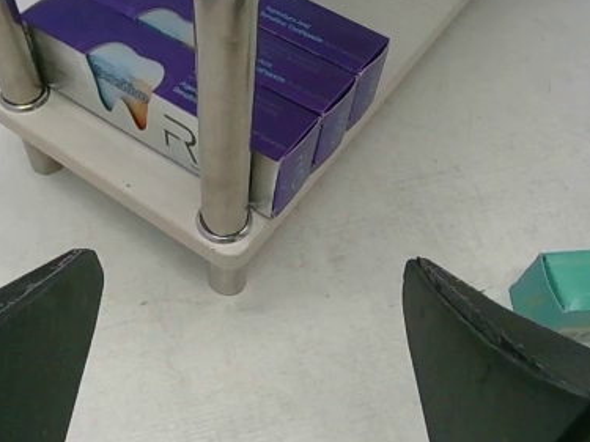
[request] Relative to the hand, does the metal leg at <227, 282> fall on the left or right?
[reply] Left!
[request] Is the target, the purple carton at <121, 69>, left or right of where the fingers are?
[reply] The purple carton at <121, 69>? left.
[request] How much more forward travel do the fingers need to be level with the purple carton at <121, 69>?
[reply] 184 mm.
